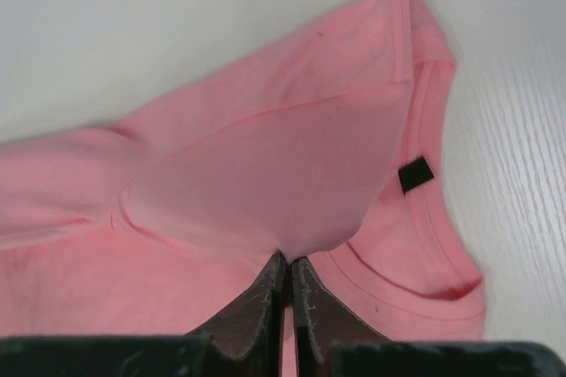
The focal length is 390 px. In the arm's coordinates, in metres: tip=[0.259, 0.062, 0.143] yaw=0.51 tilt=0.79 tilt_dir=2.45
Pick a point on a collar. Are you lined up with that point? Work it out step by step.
Collar: pixel (421, 284)
Where the gripper would land if it went straight down: (350, 214)
Offset right in the picture ~ 0.047 m
Offset up in the picture ~ -0.048 m
Picture right, in the arm's axes = (cos(yaw), sin(yaw)) = (cos(0.51), sin(0.51)) = (0.873, 0.488)
Picture up, in the arm's axes = (-sin(yaw), cos(yaw)) = (-0.488, 0.873)
Move = offset right * picture right + offset up * picture up = 0.047 * (0.873, 0.488) + (-0.048) * (-0.488, 0.873) = (0.064, -0.019) m
Goal = tip + move = (0.259, 0.062) + (0.064, -0.019) = (0.323, 0.043) m
Length of the move = sqrt(0.064**2 + (-0.019)**2) = 0.067 m
Lined up (within 0.02 m)? 0.067 >= 0.02, so no
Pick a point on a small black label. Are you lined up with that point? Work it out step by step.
Small black label: pixel (415, 174)
Where the gripper would land if it went straight down: (350, 214)
Offset right in the picture ~ 0.040 m
Offset up in the picture ~ 0.026 m
Picture right, in the arm's axes = (cos(yaw), sin(yaw)) = (cos(0.51), sin(0.51)) = (0.873, 0.488)
Picture up, in the arm's axes = (-sin(yaw), cos(yaw)) = (-0.488, 0.873)
Move = offset right * picture right + offset up * picture up = 0.040 * (0.873, 0.488) + 0.026 * (-0.488, 0.873) = (0.022, 0.042) m
Goal = tip + move = (0.259, 0.062) + (0.022, 0.042) = (0.281, 0.104) m
Length of the move = sqrt(0.022**2 + 0.042**2) = 0.047 m
Lined up (within 0.02 m)? 0.047 >= 0.02, so no
